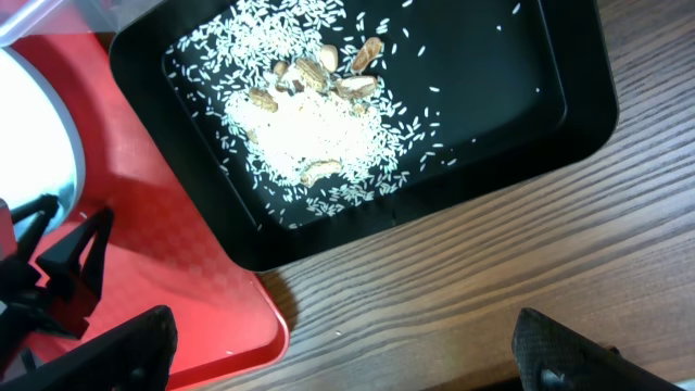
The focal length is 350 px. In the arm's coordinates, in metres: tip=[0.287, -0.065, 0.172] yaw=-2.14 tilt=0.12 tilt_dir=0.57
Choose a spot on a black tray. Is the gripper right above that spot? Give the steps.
Black tray: at (517, 131)
Spot straight below the gripper: (373, 153)
Gap right in the picture ~ 0.099 m
Gap up in the picture ~ 0.019 m
Picture right, in the arm's axes = (cos(yaw), sin(yaw)) = (cos(-2.14), sin(-2.14)) = (-0.539, -0.842)
Picture up, in the arm's axes = (-sin(yaw), cos(yaw)) = (0.842, -0.539)
Move = gap right * picture right + gap up * picture up = 0.099 * (-0.539, -0.842) + 0.019 * (0.842, -0.539) = (-0.037, -0.094) m
New position = tip + move = (0.287, -0.065) + (-0.037, -0.094) = (0.250, -0.159) m
Length of the move = sqrt((-0.037)**2 + (-0.094)**2) = 0.101 m
Lined up (within 0.02 m)? 0.101 >= 0.02, so no
